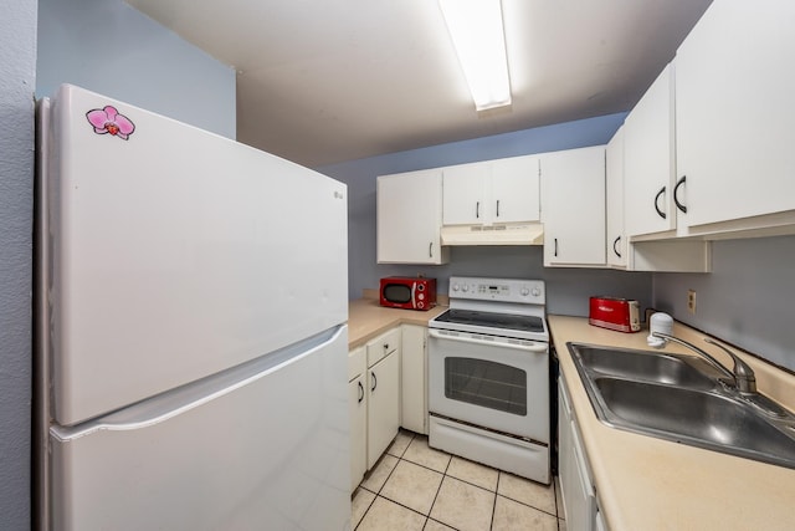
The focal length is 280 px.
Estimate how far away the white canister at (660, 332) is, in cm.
146.5
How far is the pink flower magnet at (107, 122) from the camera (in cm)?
51.6
